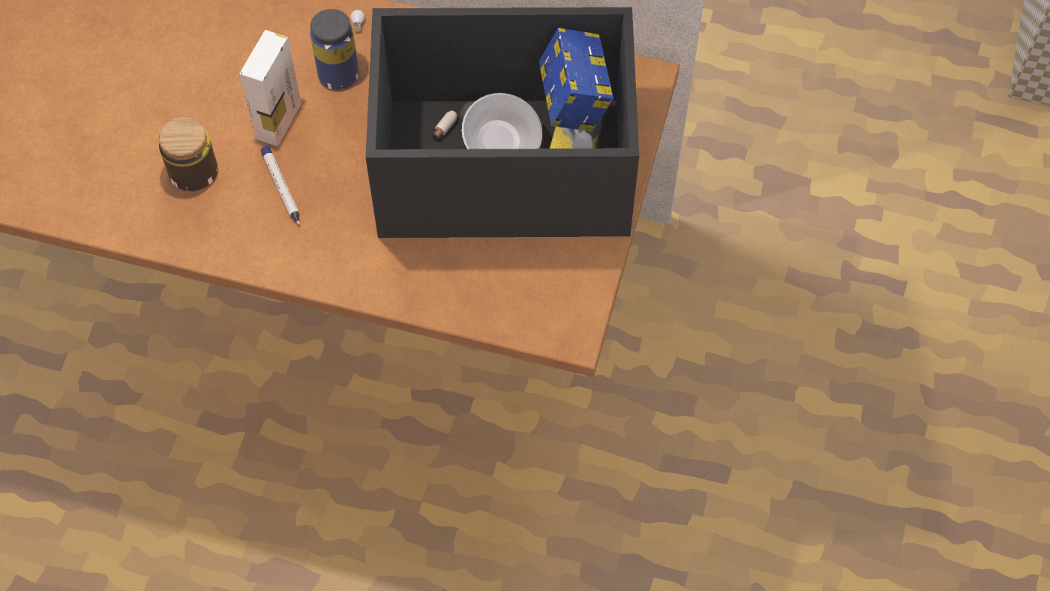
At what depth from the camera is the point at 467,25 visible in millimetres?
2417

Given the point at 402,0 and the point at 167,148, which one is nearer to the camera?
the point at 167,148

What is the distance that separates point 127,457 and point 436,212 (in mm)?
968

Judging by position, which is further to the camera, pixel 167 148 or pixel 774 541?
pixel 774 541

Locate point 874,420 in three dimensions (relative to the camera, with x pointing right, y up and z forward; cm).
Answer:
(65.5, -23.4, 307.4)

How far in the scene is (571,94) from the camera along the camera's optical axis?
234.2 cm

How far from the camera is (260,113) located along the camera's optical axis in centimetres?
248.2

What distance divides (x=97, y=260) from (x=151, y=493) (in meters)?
0.515

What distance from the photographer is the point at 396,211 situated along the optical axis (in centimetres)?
240.5

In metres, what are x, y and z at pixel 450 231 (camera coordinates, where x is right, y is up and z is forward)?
(-0.112, 0.096, 2.457)

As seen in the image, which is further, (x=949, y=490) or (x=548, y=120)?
(x=949, y=490)

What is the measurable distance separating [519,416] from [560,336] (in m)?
0.707

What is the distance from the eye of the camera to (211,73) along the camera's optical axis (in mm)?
2617

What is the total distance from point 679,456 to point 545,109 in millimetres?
789

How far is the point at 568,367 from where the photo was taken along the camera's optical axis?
7.829 ft

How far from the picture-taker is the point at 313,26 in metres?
2.498

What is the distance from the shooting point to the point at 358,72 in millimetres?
2607

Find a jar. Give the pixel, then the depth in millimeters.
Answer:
(334,49), 2502 millimeters
